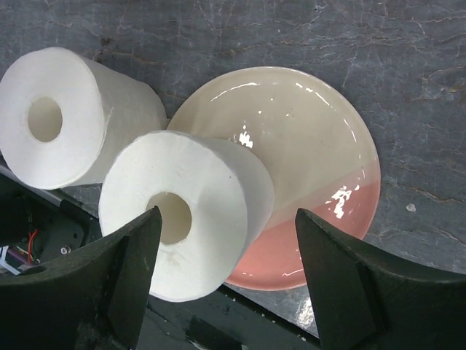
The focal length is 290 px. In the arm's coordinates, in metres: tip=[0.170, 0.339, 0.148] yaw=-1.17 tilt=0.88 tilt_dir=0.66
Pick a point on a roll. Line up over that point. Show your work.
Roll: pixel (211, 189)
Spot straight below the gripper: (239, 209)
Error right in the image ≈ -0.018 m
Error up in the image ≈ 0.012 m
Image right, in the arm's axes = (cos(yaw), sin(yaw)) = (cos(-1.17), sin(-1.17)) = (0.390, -0.921)
Image up, in the arm's axes = (-sin(yaw), cos(yaw)) = (0.921, 0.390)
Move = error right × image right + error up × image up = -0.018 × (0.390, -0.921) + 0.012 × (0.921, 0.390) = (0.004, 0.021) m
Target = tip + move = (0.170, 0.339) + (0.004, 0.021) = (0.174, 0.360) m
Distance to move = √(0.004² + 0.021²) = 0.021 m
Lined up already (within 0.02 m)? 0.021 ≥ 0.02, so no
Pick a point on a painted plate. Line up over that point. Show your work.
Painted plate: pixel (308, 135)
Spot straight below the gripper: (239, 209)
Error right in the image ≈ 0.036 m
Error up in the image ≈ 0.054 m
Image right, in the arm's axes = (cos(yaw), sin(yaw)) = (cos(-1.17), sin(-1.17)) = (0.390, -0.921)
Image up, in the arm's axes = (-sin(yaw), cos(yaw)) = (0.921, 0.390)
Move = error right × image right + error up × image up = 0.036 × (0.390, -0.921) + 0.054 × (0.921, 0.390) = (0.064, -0.012) m
Target = tip + move = (0.170, 0.339) + (0.064, -0.012) = (0.234, 0.327) m
Distance to move = √(0.064² + (-0.012)²) = 0.065 m
Lined up already (within 0.02 m)? 0.065 ≥ 0.02, so no
